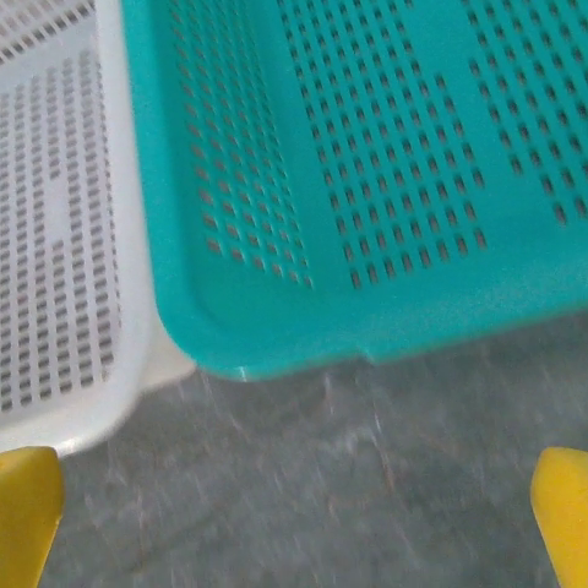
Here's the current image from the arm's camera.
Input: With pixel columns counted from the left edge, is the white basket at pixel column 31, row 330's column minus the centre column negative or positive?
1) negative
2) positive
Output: 1
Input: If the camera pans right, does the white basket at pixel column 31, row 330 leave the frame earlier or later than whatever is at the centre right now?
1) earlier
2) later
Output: 1
